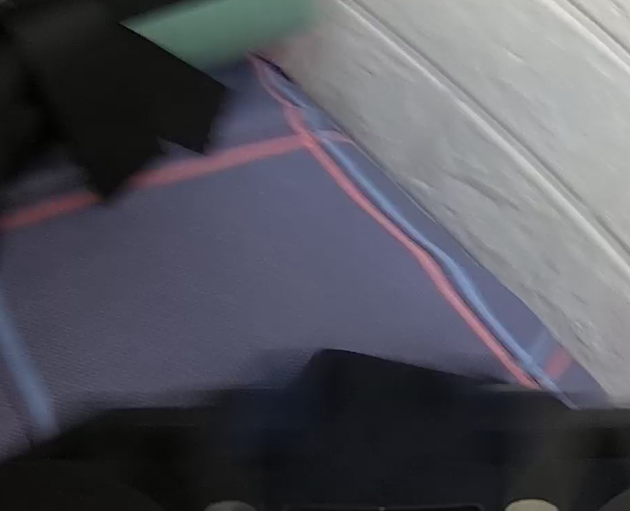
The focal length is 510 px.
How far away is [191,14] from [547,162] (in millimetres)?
174

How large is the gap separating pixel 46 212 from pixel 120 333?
0.049 meters

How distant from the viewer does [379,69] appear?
0.267 m

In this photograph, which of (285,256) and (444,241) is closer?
(285,256)

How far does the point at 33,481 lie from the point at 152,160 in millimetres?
132

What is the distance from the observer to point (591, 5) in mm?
181

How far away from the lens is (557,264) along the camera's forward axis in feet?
0.806

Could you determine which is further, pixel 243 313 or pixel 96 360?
pixel 243 313

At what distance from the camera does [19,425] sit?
114mm

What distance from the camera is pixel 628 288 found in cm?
22.3

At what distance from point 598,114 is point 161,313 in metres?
0.197

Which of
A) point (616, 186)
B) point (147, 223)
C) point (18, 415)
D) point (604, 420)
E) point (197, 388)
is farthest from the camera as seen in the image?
point (616, 186)

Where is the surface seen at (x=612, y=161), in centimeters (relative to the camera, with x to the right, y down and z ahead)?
(13.5, -4.3, 20.5)

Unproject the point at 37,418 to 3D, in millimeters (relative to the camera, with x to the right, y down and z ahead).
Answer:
(-75, 43, 117)

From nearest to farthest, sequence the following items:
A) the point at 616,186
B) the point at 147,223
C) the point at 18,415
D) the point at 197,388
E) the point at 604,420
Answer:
the point at 604,420, the point at 18,415, the point at 197,388, the point at 147,223, the point at 616,186

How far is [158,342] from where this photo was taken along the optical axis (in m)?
0.144

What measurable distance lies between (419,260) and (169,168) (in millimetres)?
105

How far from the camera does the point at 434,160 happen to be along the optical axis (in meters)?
0.270

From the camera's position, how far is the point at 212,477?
7.0 cm

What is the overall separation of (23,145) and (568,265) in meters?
0.248

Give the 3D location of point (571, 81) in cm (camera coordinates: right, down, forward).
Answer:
(11.4, -7.9, 20.2)

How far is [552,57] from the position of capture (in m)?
0.203

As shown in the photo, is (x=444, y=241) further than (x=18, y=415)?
Yes
